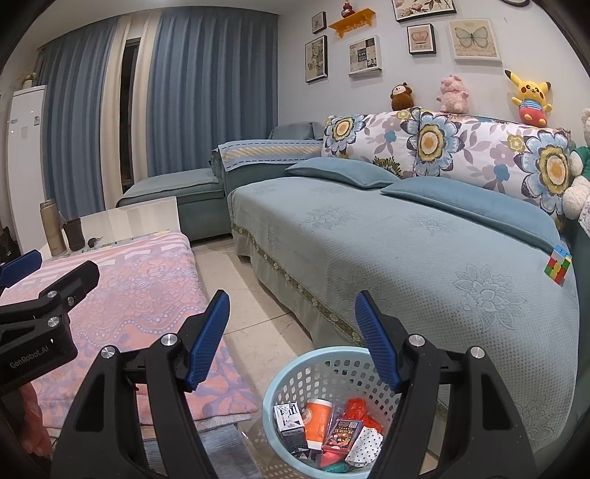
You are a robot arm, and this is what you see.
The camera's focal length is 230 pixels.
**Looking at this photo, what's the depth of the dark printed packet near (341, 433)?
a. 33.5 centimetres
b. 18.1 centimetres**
a. 33.5 centimetres

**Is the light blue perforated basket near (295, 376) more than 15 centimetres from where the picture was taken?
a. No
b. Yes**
b. Yes

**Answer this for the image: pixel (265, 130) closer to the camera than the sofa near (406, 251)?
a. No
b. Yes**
a. No

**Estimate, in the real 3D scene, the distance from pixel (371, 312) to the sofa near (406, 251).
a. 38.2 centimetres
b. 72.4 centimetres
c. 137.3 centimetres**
a. 38.2 centimetres

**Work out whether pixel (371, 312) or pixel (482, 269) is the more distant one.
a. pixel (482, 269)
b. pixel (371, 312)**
a. pixel (482, 269)

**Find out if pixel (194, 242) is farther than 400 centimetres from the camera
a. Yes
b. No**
b. No

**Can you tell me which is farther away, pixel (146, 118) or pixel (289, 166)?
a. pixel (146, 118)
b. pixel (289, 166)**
a. pixel (146, 118)

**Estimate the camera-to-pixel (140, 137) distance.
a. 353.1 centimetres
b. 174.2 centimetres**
b. 174.2 centimetres

